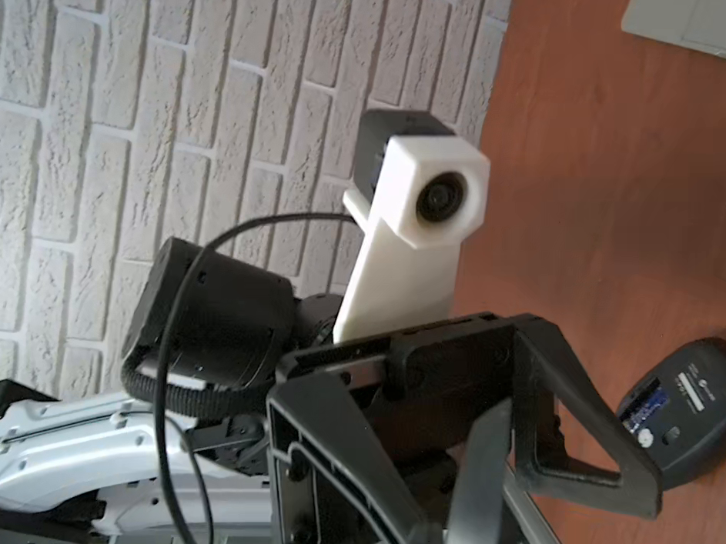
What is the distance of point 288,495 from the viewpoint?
18.0cm

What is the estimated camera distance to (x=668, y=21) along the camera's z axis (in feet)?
1.170

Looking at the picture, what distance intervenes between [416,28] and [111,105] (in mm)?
411

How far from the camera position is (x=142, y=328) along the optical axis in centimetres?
25.2

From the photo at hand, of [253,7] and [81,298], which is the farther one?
[81,298]

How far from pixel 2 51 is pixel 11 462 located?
1.694 feet

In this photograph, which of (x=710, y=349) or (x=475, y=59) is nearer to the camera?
(x=710, y=349)

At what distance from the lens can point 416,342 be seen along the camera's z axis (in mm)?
199

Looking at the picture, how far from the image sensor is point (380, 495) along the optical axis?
151 mm

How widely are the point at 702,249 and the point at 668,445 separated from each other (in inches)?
4.75

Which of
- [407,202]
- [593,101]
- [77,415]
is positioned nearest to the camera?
[407,202]

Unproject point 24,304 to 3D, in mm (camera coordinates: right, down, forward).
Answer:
(-426, 38, 787)

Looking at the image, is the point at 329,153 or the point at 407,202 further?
the point at 329,153

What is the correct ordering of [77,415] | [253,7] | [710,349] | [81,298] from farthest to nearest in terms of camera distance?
[81,298]
[253,7]
[77,415]
[710,349]

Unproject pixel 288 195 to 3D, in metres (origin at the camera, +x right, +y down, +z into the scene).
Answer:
(-0.099, -0.104, 0.794)

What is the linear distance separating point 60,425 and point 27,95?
0.491 meters

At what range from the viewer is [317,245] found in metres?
0.818

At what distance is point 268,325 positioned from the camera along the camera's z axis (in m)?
0.256

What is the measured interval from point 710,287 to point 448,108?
0.563 meters

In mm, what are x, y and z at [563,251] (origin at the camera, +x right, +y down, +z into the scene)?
(192, -19, 468)

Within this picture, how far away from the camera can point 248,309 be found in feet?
0.828

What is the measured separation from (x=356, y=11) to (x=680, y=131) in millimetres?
527

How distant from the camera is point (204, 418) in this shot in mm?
318
